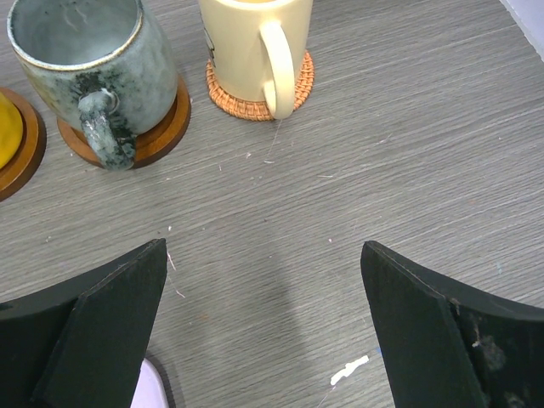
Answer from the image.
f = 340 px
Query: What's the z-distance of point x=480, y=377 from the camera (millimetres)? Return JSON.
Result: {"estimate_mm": 66}
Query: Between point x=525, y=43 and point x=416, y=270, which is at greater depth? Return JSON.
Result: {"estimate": "point x=525, y=43"}
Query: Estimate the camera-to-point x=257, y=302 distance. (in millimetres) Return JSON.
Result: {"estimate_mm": 243}
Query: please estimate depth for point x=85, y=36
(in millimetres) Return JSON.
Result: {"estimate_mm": 247}
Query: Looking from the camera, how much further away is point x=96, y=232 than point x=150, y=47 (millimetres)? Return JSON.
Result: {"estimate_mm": 50}
